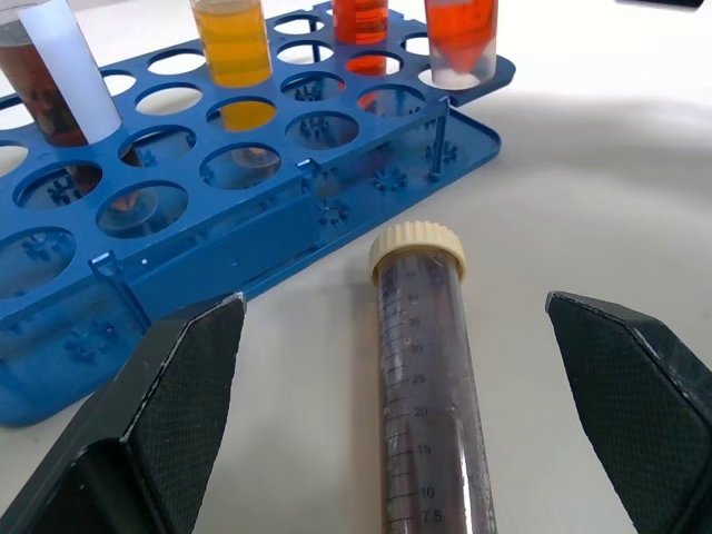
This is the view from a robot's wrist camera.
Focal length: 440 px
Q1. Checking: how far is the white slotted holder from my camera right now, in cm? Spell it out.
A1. white slotted holder not found

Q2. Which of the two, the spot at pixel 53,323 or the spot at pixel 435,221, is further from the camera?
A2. the spot at pixel 435,221

